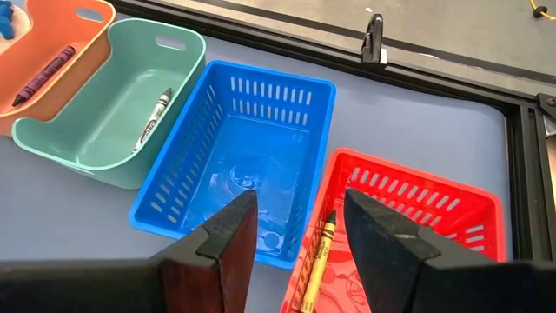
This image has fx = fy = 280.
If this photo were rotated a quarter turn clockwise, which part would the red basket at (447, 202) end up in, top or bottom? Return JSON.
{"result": "bottom"}

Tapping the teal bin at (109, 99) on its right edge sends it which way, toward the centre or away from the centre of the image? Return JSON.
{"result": "away from the centre"}

